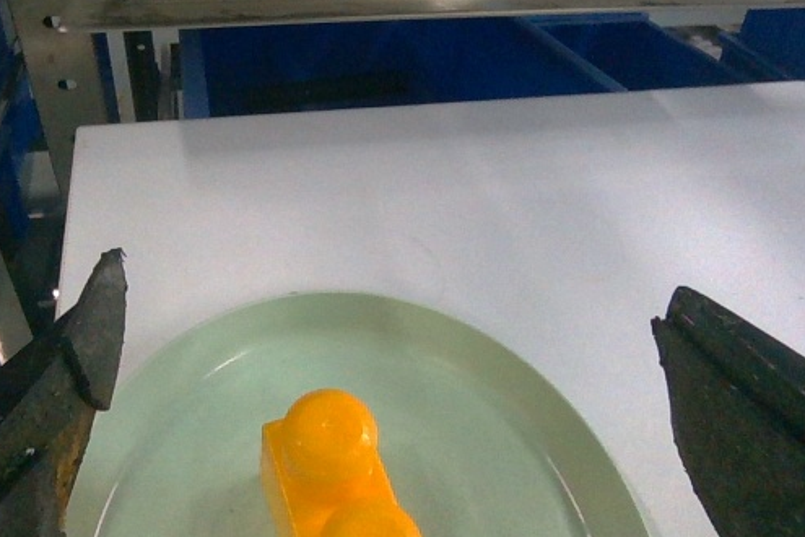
> Is the fingertip distance to the green plate shorter than 11 centimeters?
no
> how far ahead of the gripper tips is the yellow block along its axis
Report lengths in cm. Number only.
3.2
> From the hand camera, give the yellow block's vertical offset from the gripper centerline. Report lengths in cm. Number only. Positive means up.
-8.5
> How far laterally do the gripper fingers have to travel to be aligned with the yellow block? Report lengths in cm. Number only. Use signs: + is right.
-0.9
